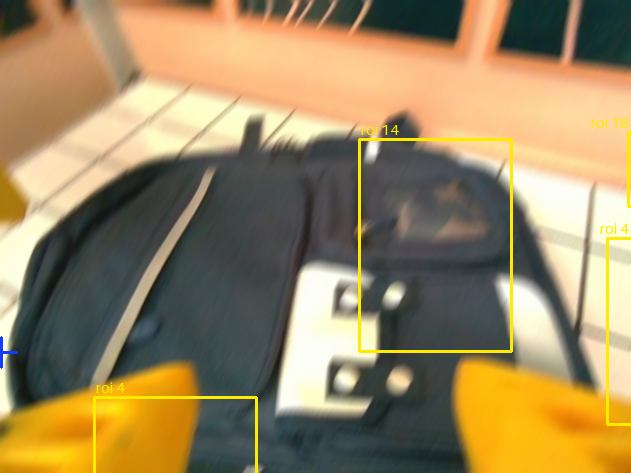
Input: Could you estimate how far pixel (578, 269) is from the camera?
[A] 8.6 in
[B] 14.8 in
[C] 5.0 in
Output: B
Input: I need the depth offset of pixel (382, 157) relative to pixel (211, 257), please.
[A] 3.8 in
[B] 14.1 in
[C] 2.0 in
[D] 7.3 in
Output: A
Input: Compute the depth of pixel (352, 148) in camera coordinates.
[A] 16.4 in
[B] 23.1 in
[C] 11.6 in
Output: A
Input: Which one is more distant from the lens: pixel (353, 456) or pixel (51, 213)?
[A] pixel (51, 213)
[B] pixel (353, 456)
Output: A
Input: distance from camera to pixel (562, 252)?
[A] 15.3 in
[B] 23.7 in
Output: A
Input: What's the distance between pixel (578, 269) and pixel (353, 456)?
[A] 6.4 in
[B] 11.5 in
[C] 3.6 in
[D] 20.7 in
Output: B
